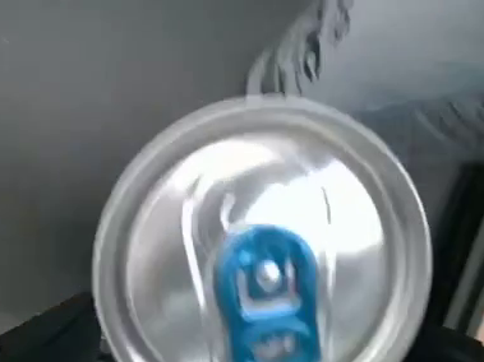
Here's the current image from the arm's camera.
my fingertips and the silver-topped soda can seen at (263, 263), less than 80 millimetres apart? Yes.
